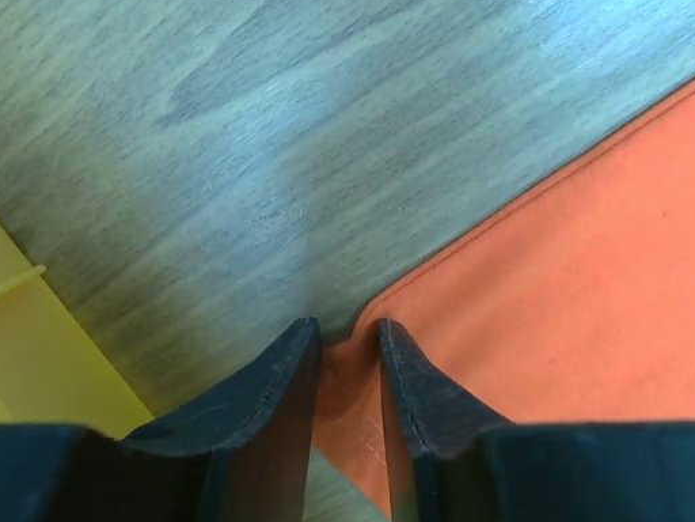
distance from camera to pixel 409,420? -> around 7.7 centimeters
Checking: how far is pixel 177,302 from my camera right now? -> around 15.2 centimeters
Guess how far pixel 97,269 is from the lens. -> around 15.1 centimeters
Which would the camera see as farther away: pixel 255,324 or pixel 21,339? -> pixel 255,324
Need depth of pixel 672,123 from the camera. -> around 12.9 centimeters
